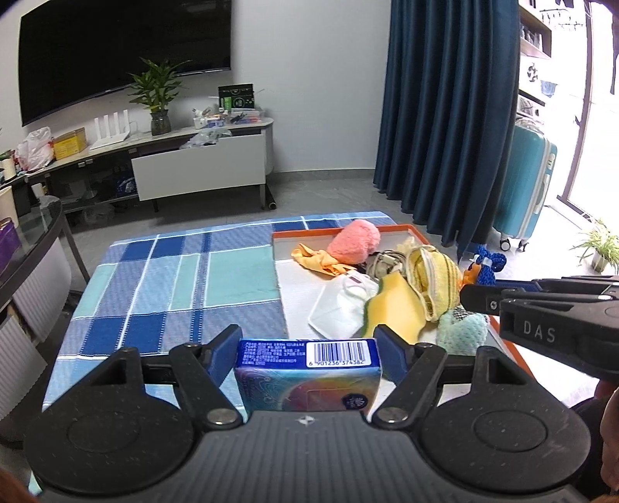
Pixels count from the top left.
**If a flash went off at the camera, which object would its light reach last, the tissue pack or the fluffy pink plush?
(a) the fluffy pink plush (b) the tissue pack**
a

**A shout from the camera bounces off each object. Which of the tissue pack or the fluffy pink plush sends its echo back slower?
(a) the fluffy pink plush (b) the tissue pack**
a

